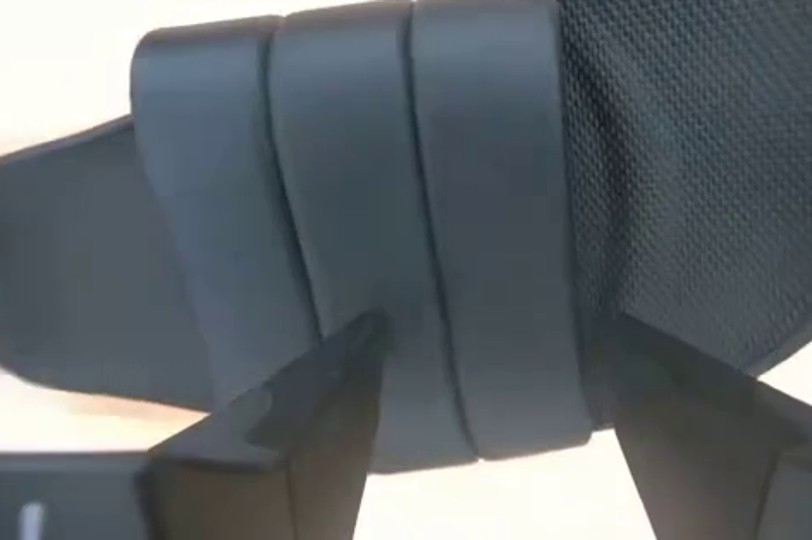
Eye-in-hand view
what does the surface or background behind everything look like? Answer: it's a plain, bright, pale surface with a slightly warm tint.
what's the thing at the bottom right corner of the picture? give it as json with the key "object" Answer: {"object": "dark gripper finger"}
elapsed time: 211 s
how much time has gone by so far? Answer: 211 seconds
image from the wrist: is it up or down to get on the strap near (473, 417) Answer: down
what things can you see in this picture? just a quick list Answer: a dark sandal-like item with wide bands, two gripper fingers
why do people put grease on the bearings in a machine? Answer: grease cuts down friction and wear so the parts turn smoothly and last longer.
